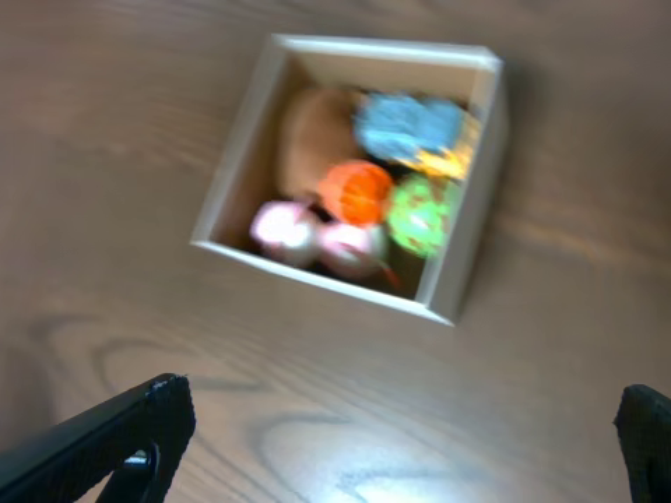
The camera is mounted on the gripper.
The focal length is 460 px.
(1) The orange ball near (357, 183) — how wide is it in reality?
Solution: 5.2 cm.
